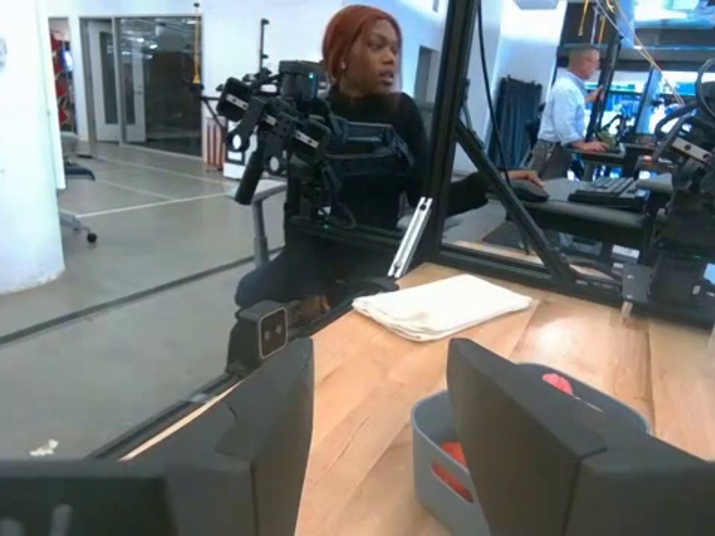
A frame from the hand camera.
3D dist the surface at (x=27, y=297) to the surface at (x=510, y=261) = 2.49 meters
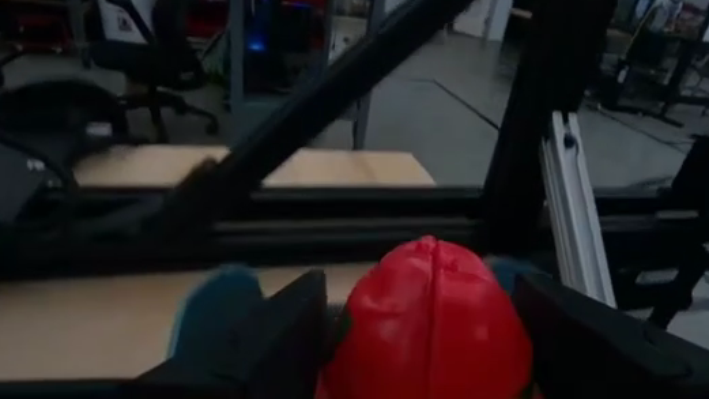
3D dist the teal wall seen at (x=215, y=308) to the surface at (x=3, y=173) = 0.20 meters
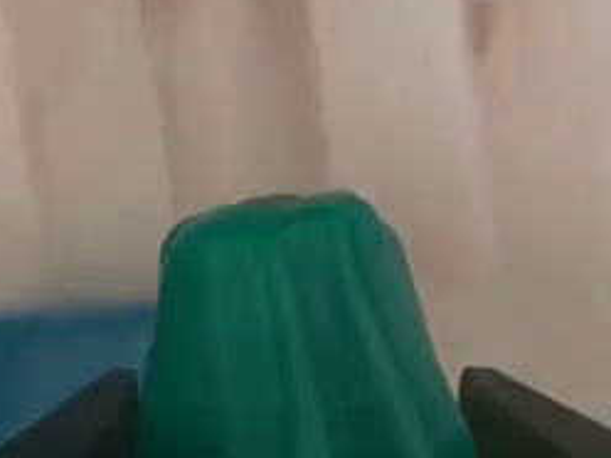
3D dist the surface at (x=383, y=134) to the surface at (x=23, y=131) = 0.12 meters
